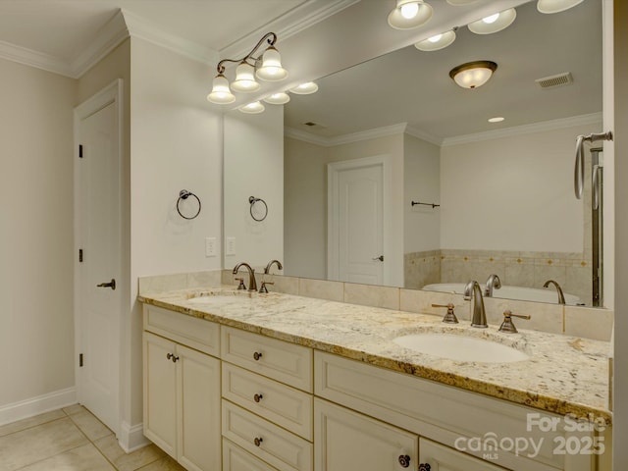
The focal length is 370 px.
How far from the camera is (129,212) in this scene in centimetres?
213

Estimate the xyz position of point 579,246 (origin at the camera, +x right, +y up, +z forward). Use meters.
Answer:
(0.95, -0.04, 1.31)

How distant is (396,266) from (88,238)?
7.15 feet

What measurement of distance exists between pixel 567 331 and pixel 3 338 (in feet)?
10.5

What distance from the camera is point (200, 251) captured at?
2459mm

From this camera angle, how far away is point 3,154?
2438 millimetres

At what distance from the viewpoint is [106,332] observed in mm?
2414

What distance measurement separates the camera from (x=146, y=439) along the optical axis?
2188 mm

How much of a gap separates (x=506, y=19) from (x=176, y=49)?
6.17ft

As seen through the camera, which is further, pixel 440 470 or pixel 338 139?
pixel 338 139

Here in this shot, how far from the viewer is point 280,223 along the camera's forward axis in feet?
7.72

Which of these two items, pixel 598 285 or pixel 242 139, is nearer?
pixel 598 285

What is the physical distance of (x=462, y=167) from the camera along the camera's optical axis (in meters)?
1.62

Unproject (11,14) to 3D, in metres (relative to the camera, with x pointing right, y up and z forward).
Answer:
(-1.71, 1.25, 2.07)

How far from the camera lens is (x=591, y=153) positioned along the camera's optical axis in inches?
50.4

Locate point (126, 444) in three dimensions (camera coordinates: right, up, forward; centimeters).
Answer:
(-109, -122, 214)

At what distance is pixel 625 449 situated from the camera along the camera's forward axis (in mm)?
629

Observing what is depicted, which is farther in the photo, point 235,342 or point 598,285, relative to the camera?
point 235,342

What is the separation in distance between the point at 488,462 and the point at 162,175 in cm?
214

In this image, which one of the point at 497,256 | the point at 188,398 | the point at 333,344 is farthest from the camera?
the point at 188,398

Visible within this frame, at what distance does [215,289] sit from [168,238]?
1.42 feet

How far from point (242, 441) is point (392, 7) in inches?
79.6

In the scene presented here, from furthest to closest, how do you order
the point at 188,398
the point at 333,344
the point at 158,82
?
the point at 158,82
the point at 188,398
the point at 333,344
